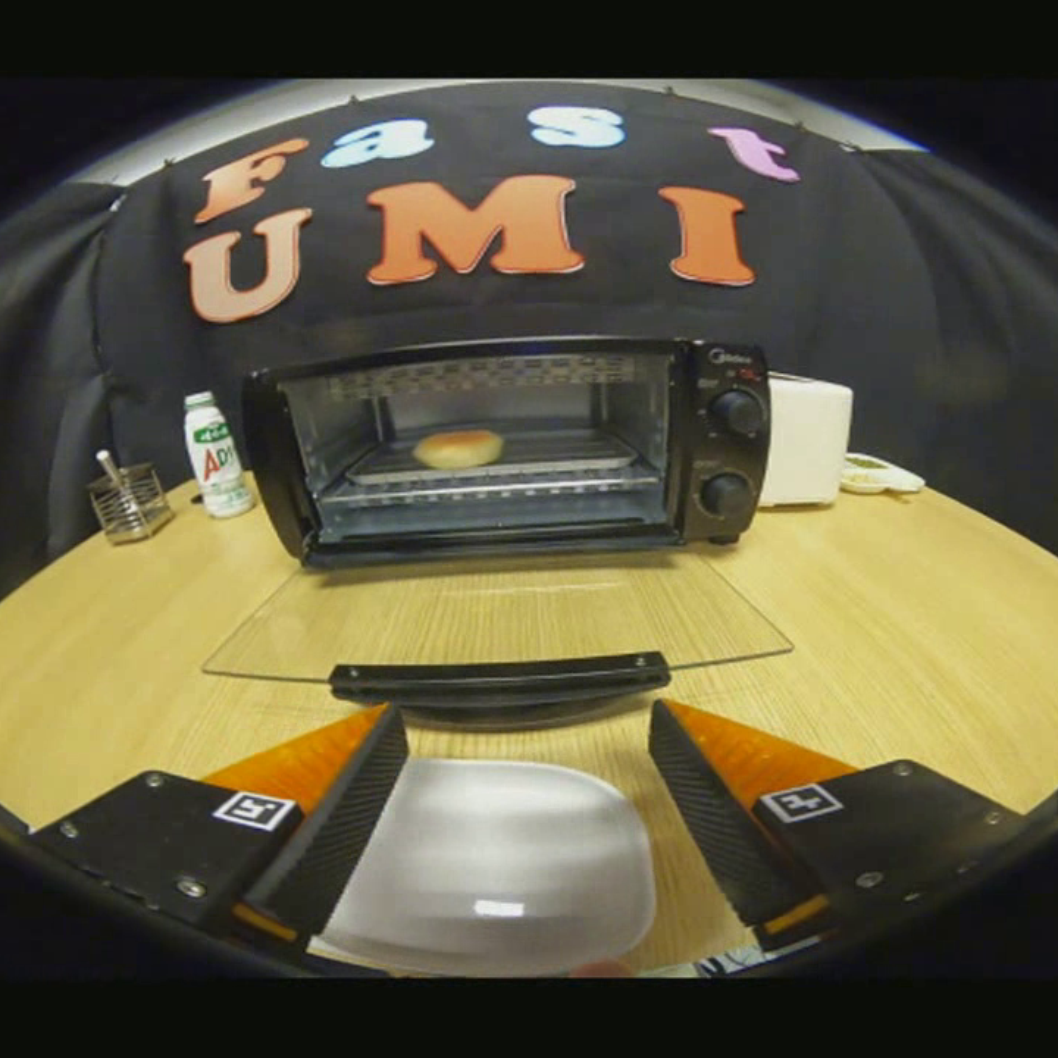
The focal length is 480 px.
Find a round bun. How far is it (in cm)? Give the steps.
Position in the image: (457, 450)
Opposite edges: (413, 453), (501, 446)
Span in pixels = √((501 − 413)² + (453 − 446)²) = 88 px
Actual span ≈ 7.4 cm
Depth = focal length × actual span ÷ span in pixels = 480 × 7.4 ÷ 88 = 40.4 cm
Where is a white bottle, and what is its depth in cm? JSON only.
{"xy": [209, 435], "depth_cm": 47.8}
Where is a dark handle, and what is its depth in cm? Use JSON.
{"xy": [495, 685], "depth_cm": 19.7}
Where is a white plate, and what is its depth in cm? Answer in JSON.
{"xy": [503, 886], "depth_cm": 13.8}
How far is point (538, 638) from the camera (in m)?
0.292
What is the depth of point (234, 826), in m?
0.065
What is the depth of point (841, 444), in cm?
41.1
